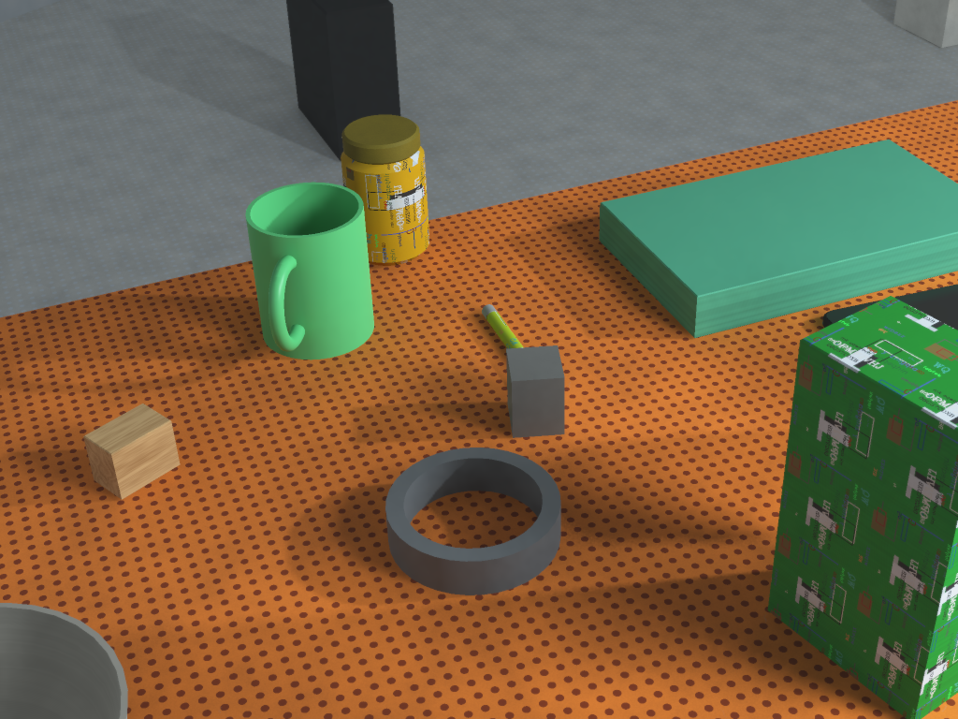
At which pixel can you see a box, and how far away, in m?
(787,235), 0.957 m

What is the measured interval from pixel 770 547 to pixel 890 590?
0.418 ft

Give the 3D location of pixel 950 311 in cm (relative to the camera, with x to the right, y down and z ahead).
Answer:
(31.7, -3.2, 91.5)

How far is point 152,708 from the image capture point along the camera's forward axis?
0.66m

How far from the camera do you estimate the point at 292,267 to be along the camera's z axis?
0.86 m

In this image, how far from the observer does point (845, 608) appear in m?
0.65

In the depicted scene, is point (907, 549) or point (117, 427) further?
point (117, 427)

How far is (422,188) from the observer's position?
98.5cm

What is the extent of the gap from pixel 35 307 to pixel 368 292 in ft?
4.81

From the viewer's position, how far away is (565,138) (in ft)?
8.83

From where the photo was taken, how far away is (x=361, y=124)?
3.216 ft

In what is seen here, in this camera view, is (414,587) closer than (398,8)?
Yes

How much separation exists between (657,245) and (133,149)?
1970 mm

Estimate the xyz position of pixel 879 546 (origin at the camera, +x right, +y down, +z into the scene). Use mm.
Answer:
(180, 84, 612)

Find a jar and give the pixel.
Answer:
(388,185)

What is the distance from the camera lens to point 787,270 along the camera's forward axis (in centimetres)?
91.8

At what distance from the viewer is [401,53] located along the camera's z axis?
3.09m

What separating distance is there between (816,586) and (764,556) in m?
0.08

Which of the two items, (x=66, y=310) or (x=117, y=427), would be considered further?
(x=66, y=310)
